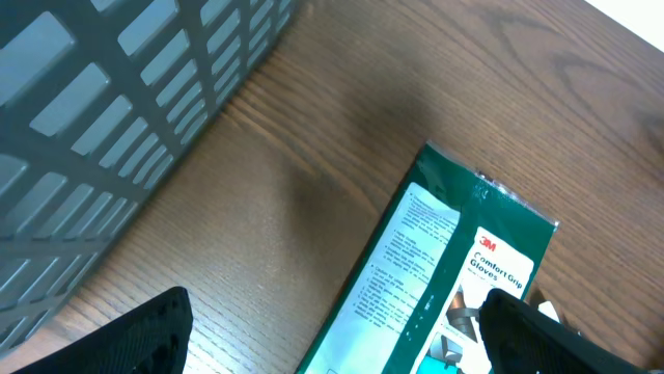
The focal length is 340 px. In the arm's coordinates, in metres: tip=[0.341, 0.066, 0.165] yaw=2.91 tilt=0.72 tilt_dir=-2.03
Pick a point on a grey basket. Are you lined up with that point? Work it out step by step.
Grey basket: at (122, 69)
Spot straight below the gripper: (289, 285)
Error right in the image ≈ -0.072 m
Error up in the image ≈ 0.078 m
Image right, in the arm's axes = (cos(yaw), sin(yaw)) = (cos(2.91), sin(2.91)) = (-0.973, 0.230)
Image up, in the arm's axes = (-sin(yaw), cos(yaw)) = (-0.230, -0.973)
Move = error right × image right + error up × image up = -0.072 × (-0.973, 0.230) + 0.078 × (-0.230, -0.973) = (0.052, -0.092) m
Target = tip + move = (0.341, 0.066) + (0.052, -0.092) = (0.393, -0.026) m
Length of the move = √(0.052² + (-0.092)²) = 0.106 m
Lined up (within 0.02 m)? 0.106 ≥ 0.02, so no
